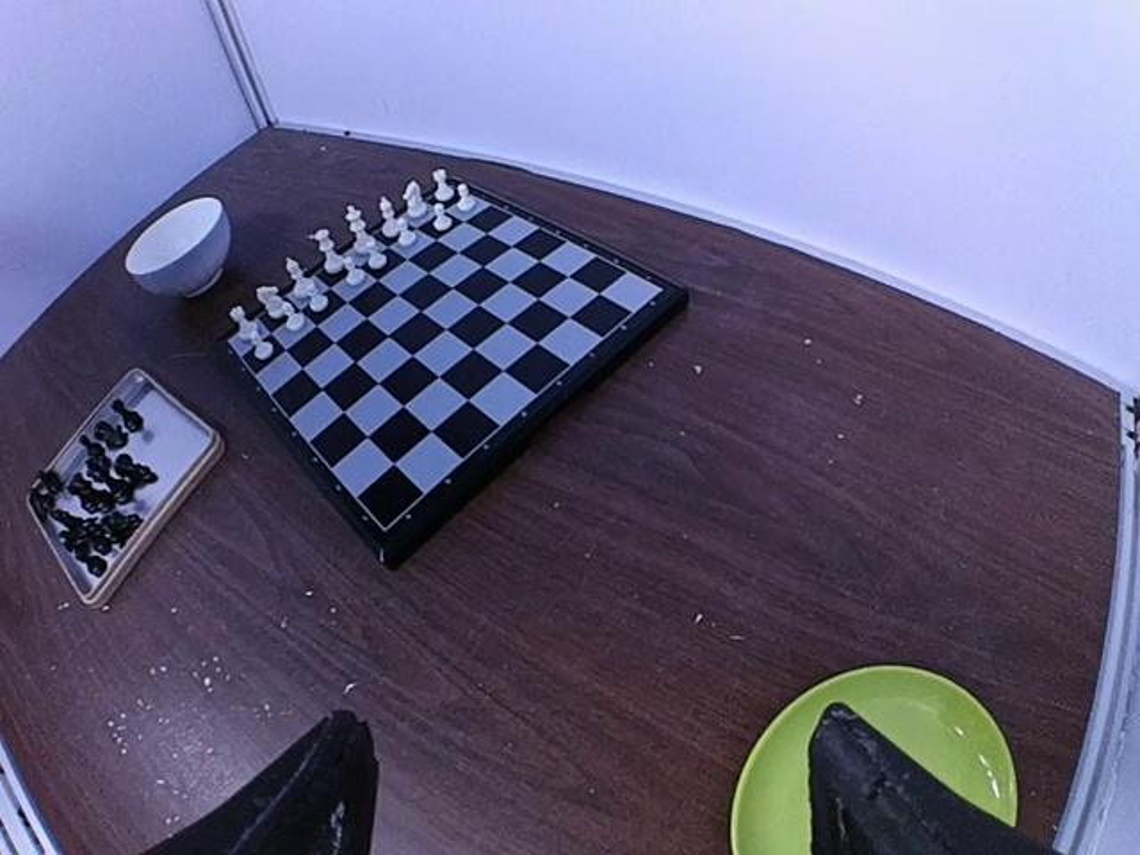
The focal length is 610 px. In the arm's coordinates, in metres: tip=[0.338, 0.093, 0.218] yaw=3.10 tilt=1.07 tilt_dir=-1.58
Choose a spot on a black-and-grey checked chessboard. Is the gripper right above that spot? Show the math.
Black-and-grey checked chessboard: at (410, 390)
Spot straight below the gripper: (617, 795)
Error right in the picture ≈ -0.128 m
Error up in the picture ≈ 0.247 m
Picture right, in the arm's axes = (cos(yaw), sin(yaw)) = (cos(3.10), sin(3.10)) = (-0.999, 0.042)
Picture up, in the arm's axes = (-sin(yaw), cos(yaw)) = (-0.042, -0.999)
Move = error right × picture right + error up × picture up = -0.128 × (-0.999, 0.042) + 0.247 × (-0.042, -0.999) = (0.117, -0.252) m
New position = tip + move = (0.338, 0.093) + (0.117, -0.252) = (0.455, -0.159) m
Distance to move = √(0.117² + (-0.252)²) = 0.278 m
Lined up (within 0.02 m)? 0.278 ≥ 0.02, so no
